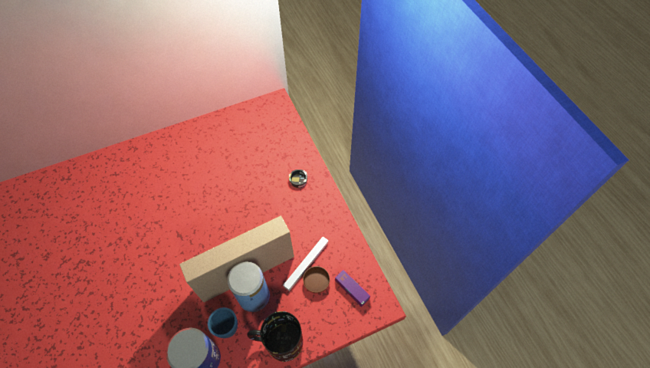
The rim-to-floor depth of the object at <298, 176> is 17 millimeters.
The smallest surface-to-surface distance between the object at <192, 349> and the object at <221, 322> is 9 millimeters.
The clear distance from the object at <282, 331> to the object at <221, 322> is 26 millimeters.
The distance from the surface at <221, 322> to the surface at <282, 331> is 124 millimeters.
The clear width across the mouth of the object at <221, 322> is 48 millimeters.
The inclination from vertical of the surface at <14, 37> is 0°.
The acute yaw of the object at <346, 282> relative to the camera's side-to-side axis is 46°.
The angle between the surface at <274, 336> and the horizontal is 1°.
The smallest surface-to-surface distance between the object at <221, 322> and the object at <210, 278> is 48 millimeters.
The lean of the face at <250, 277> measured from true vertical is 90°.
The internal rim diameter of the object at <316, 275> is 55 millimeters.
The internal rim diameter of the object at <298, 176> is 37 millimeters.
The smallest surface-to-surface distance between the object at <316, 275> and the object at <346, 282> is 10 millimeters.
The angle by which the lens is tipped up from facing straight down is 31°.
